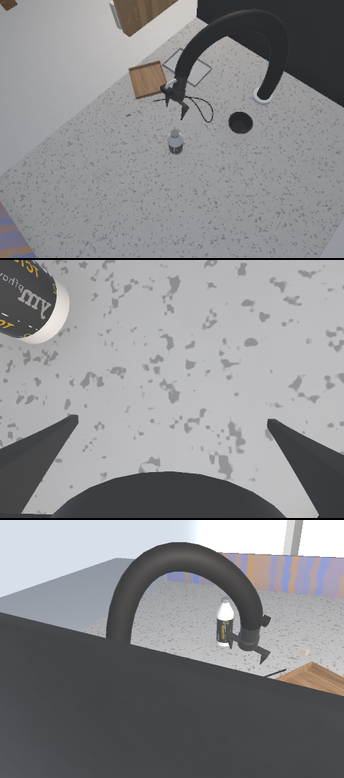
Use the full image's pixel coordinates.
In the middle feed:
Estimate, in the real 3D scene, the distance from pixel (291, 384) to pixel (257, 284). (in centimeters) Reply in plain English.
distance from pixel (291, 384) to pixel (257, 284) is roughly 7.0 centimeters

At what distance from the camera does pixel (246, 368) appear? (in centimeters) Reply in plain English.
From the viewpoint of this photo, pixel (246, 368) is 15.5 centimeters away.

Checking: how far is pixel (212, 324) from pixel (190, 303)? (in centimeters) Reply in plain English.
The distance separating pixel (212, 324) and pixel (190, 303) is roughly 2.3 centimeters.

